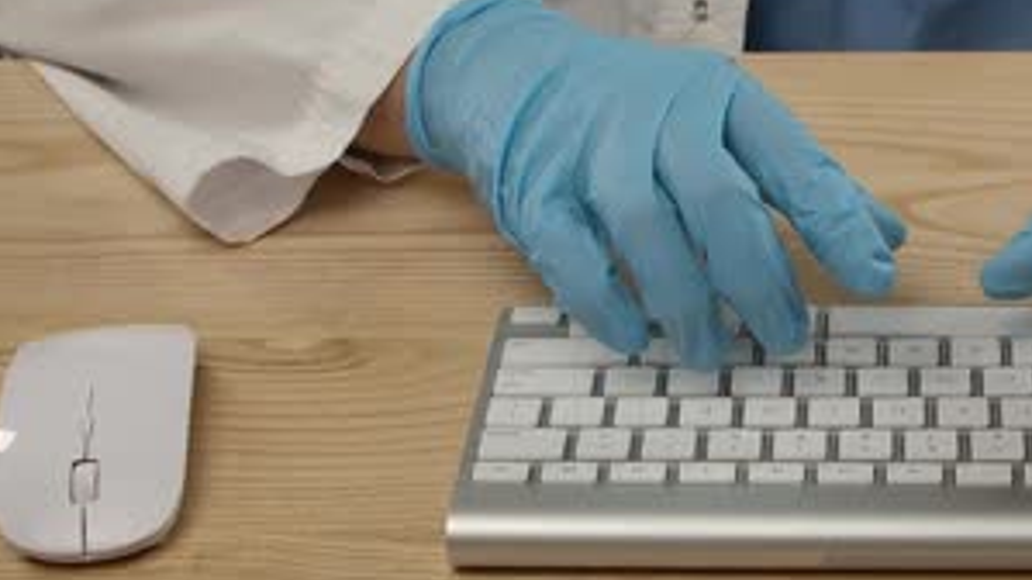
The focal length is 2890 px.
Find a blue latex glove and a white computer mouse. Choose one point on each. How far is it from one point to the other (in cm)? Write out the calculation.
Blue latex glove: pixel (640, 174), depth ≈ 88.7 cm
White computer mouse: pixel (94, 443), depth ≈ 85.1 cm
Offset in the image plane ≈ 17.8 cm
Depth offset = 88.7 - 85.1 = 3.6 cm
Total distance = √(offset in the image plane² + depth offset²) = √(17.8² + 3.6²) = 18.2 cm
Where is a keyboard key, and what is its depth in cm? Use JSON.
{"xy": [971, 322], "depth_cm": 88.9}
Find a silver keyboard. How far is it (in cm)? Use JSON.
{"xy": [930, 453], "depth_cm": 83.6}
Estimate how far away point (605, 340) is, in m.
0.88
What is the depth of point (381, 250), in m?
0.95
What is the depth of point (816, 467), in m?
0.83
